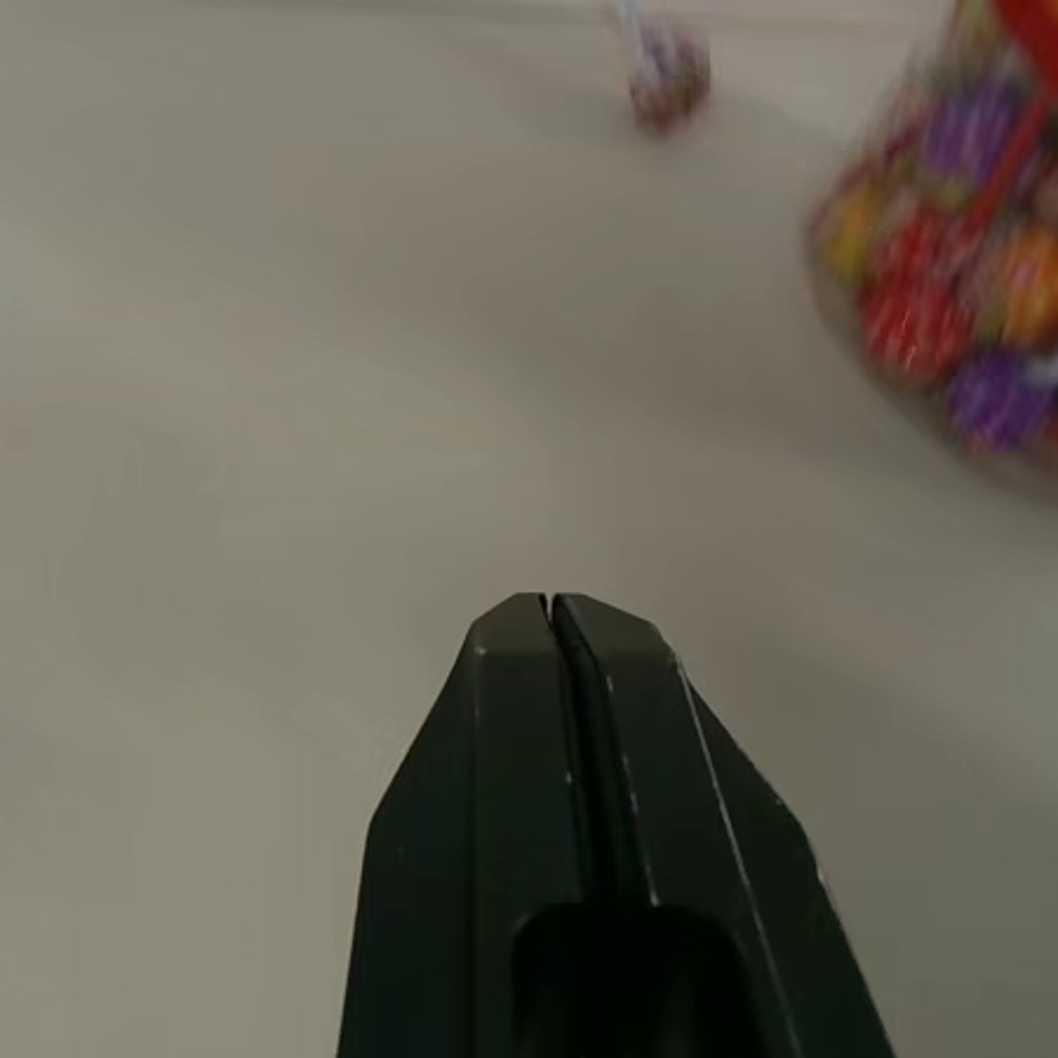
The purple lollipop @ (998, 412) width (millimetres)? 25
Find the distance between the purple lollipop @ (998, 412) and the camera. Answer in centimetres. 23.2
